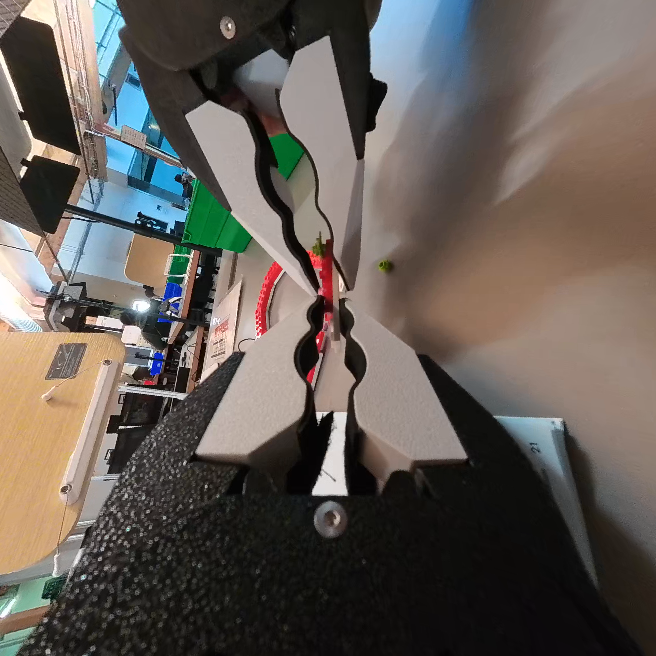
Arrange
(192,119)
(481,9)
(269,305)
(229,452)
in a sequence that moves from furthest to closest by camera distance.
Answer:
1. (269,305)
2. (481,9)
3. (192,119)
4. (229,452)

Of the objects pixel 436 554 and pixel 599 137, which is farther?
pixel 599 137

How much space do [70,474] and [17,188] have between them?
425 millimetres

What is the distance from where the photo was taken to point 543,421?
0.087 meters

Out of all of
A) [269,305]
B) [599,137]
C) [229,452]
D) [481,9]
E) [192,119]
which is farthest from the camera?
[269,305]

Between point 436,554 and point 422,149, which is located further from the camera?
point 422,149

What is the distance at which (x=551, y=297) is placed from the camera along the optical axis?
9.7 centimetres

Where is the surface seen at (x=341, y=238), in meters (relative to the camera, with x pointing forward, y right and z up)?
(0.135, 0.007, 0.044)

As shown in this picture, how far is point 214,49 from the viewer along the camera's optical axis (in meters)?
0.103

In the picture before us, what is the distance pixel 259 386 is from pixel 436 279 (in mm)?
104

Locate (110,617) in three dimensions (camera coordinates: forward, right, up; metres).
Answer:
(0.039, -0.031, -0.041)

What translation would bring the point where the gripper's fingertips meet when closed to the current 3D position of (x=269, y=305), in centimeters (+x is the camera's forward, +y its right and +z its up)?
(18.6, -7.2, 1.3)

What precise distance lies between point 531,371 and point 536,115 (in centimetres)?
10.6

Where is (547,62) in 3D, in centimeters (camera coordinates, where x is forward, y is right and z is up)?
(11.4, 9.1, 11.0)

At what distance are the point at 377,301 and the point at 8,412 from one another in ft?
1.888

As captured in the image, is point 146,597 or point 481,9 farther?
point 481,9

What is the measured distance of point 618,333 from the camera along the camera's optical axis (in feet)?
0.267

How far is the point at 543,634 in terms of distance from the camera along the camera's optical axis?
0.125 feet

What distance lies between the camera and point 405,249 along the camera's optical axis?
16.2cm

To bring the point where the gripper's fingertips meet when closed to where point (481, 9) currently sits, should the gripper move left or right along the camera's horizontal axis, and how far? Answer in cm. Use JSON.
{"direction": "right", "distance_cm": 8.3}

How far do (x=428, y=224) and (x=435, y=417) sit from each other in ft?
0.380

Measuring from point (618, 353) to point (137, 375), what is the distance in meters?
4.860

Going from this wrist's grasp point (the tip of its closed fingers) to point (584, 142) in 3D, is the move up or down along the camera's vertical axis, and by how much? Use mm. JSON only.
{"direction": "up", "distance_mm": 51}

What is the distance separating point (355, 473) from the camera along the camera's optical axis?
152 mm

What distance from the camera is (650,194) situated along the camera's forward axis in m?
0.082

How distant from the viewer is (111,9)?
480.6 centimetres

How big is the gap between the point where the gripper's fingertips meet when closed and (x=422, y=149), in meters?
0.111
